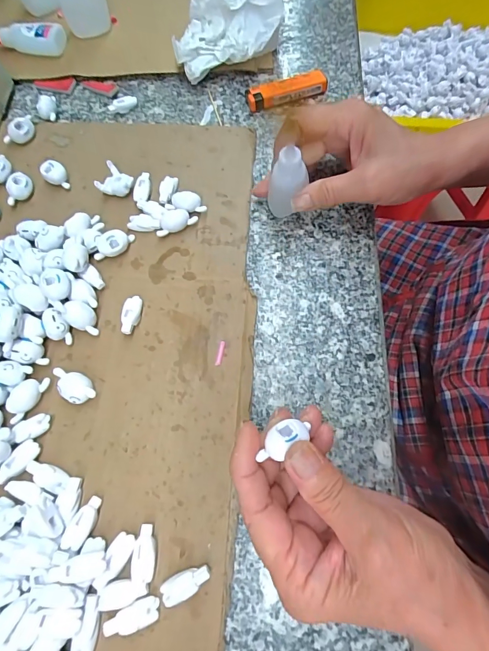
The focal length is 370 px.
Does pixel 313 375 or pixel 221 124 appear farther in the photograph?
pixel 221 124

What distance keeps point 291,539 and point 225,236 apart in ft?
0.718

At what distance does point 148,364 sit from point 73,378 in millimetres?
50

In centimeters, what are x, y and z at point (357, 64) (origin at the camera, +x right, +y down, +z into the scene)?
(12.0, -27.8, 37.8)

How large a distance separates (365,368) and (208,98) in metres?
0.309

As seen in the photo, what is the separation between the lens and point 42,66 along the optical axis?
409 mm

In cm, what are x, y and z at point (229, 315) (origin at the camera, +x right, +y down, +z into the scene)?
(-1.1, -0.8, 27.9)

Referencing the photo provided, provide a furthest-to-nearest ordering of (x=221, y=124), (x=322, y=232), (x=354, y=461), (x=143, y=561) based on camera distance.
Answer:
(x=221, y=124) → (x=322, y=232) → (x=354, y=461) → (x=143, y=561)

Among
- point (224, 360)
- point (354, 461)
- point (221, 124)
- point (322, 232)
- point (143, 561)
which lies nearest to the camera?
point (143, 561)

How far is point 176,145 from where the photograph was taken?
13.44 inches

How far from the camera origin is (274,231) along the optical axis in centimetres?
30.8

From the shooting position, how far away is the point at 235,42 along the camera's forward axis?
1.109 ft

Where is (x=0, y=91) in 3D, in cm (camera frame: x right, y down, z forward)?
(-23.6, -22.8, 35.8)

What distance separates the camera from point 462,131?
0.264 metres

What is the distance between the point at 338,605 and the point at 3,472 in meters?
0.209

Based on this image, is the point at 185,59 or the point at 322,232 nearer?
the point at 322,232

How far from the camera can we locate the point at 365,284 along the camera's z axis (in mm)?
287

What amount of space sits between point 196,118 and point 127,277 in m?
0.183

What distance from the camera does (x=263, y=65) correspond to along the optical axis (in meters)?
0.374

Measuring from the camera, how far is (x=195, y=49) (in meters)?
0.352

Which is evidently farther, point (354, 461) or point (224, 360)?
point (224, 360)

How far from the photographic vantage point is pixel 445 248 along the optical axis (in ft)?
1.307
